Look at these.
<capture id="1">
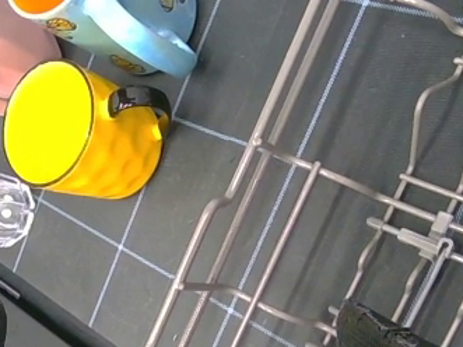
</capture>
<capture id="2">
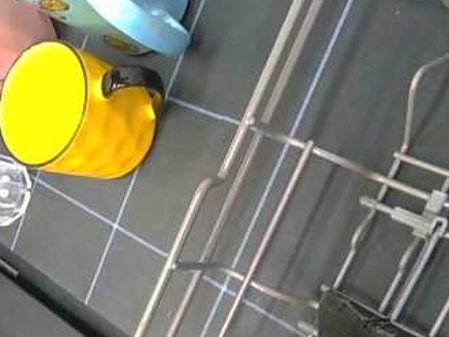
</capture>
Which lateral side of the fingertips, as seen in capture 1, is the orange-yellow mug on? left
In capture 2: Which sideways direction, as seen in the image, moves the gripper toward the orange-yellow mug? left
